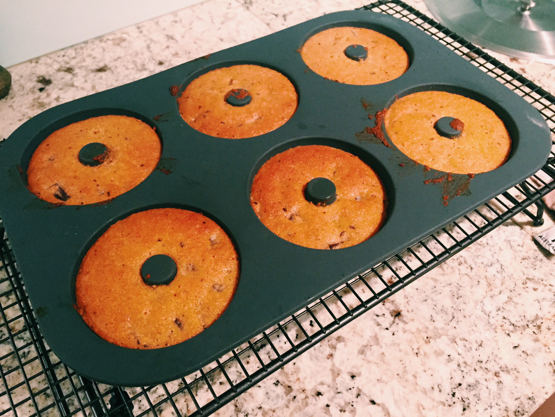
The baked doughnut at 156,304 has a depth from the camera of 22 centimeters.
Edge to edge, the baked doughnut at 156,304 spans 8 centimeters.
